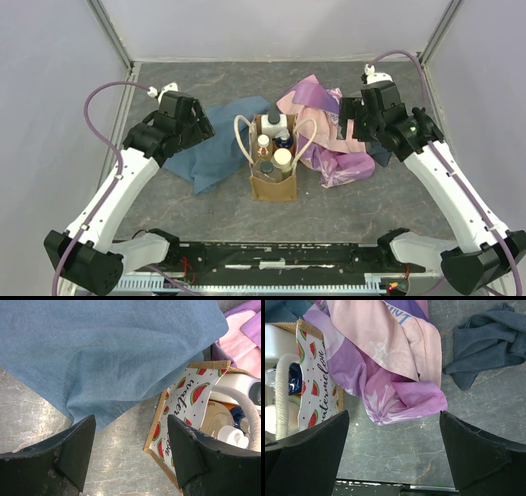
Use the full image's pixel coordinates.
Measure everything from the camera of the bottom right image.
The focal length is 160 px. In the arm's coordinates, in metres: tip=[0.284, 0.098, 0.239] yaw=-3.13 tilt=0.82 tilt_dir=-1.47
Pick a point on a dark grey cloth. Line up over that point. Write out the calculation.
Dark grey cloth: at (487, 340)
Going straight down, the gripper lands at: (402, 399)
Error right in the image ~ 0.181 m
Error up in the image ~ 0.125 m
Image right, in the arm's axes = (cos(yaw), sin(yaw)) = (cos(-3.13), sin(-3.13)) = (-1.000, -0.012)
Image up, in the arm's axes = (-sin(yaw), cos(yaw)) = (0.012, -1.000)
Move = error right * image right + error up * image up = 0.181 * (-1.000, -0.012) + 0.125 * (0.012, -1.000) = (-0.179, -0.127) m
Target = tip + move = (0.284, 0.098) + (-0.179, -0.127) = (0.105, -0.029) m
Distance to move = sqrt((-0.179)**2 + (-0.127)**2) = 0.219 m
Lined up already (within 0.02 m)? 0.219 >= 0.02, so no
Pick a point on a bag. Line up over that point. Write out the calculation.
Bag: at (314, 381)
Going straight down, the gripper lands at: (402, 399)
Error right in the image ~ -0.142 m
Error up in the image ~ 0.035 m
Image right, in the arm's axes = (cos(yaw), sin(yaw)) = (cos(-3.13), sin(-3.13)) = (-1.000, -0.012)
Image up, in the arm's axes = (-sin(yaw), cos(yaw)) = (0.012, -1.000)
Move = error right * image right + error up * image up = -0.142 * (-1.000, -0.012) + 0.035 * (0.012, -1.000) = (0.142, -0.033) m
Target = tip + move = (0.284, 0.098) + (0.142, -0.033) = (0.426, 0.065) m
Distance to move = sqrt(0.142**2 + (-0.033)**2) = 0.146 m
Lined up already (within 0.02 m)? 0.146 >= 0.02, so no
